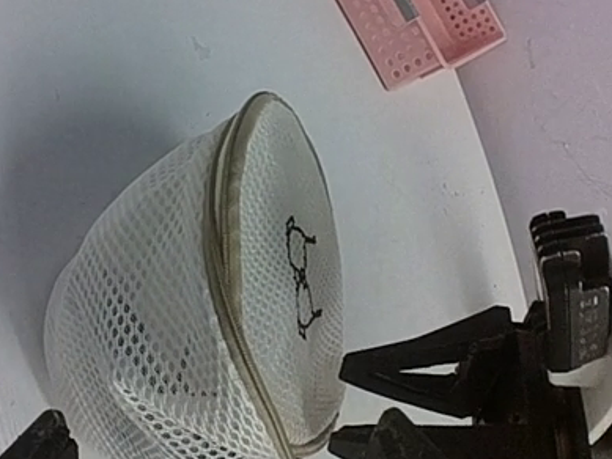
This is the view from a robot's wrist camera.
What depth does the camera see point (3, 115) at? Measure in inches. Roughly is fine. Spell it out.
eleven inches
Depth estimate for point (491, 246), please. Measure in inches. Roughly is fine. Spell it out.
twenty-seven inches
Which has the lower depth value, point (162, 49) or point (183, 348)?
point (183, 348)
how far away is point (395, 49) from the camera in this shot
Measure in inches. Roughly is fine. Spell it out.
twenty-two inches
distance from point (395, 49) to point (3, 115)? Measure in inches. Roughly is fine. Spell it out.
sixteen inches
